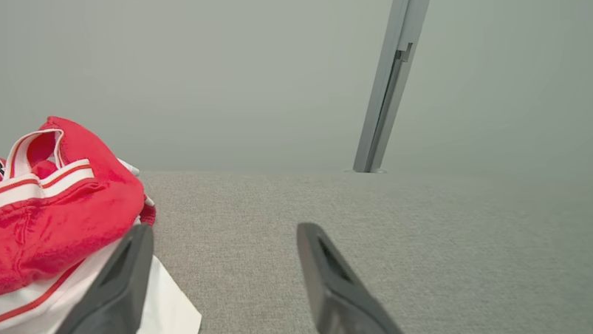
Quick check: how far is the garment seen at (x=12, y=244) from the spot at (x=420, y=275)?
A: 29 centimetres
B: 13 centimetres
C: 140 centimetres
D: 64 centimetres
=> A
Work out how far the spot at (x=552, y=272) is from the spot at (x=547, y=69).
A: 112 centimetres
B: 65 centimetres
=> B
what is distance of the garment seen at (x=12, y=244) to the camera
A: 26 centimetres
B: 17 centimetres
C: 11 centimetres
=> B
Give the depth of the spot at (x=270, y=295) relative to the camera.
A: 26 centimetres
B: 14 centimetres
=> A
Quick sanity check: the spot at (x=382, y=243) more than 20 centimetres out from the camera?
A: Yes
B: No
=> A
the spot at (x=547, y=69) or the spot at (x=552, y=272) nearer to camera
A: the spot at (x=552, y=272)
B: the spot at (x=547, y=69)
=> A
